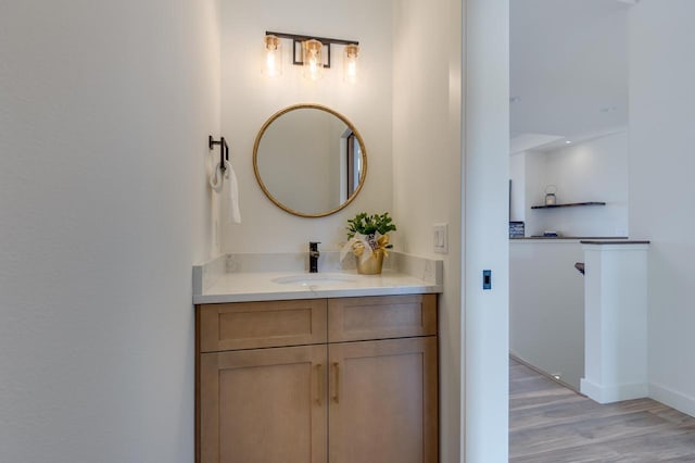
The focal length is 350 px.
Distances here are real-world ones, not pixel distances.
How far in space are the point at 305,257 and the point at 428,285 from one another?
83cm

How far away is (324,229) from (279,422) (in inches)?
42.2

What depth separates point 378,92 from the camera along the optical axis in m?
2.17

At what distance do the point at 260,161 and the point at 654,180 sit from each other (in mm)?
2563

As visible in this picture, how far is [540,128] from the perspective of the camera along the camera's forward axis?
5.09 m

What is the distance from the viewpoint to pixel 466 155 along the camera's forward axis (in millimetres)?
1283

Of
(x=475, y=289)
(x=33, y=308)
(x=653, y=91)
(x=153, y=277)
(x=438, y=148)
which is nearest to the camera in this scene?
(x=33, y=308)

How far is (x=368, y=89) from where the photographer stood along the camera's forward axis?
7.08 ft

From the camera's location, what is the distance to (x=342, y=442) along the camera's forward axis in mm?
1413

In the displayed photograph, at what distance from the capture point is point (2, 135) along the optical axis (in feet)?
1.18

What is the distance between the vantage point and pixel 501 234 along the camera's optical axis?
130 cm

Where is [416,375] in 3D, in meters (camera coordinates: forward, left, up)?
(1.49, -0.30, -0.62)

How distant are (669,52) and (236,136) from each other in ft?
9.09

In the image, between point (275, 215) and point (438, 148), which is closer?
point (438, 148)

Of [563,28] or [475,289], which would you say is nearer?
[475,289]

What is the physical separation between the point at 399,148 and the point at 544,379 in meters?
1.96

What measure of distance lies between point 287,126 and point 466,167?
3.87 feet

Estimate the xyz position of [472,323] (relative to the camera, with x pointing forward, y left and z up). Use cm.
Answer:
(129, -47, -34)

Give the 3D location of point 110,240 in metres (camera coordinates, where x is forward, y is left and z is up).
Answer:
(0.61, 0.42, -0.02)

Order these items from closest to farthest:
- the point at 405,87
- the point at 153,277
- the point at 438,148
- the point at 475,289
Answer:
the point at 153,277
the point at 475,289
the point at 438,148
the point at 405,87

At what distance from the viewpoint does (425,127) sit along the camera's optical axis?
5.50 feet

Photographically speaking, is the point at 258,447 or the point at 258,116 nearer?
the point at 258,447

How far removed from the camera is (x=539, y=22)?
259 centimetres
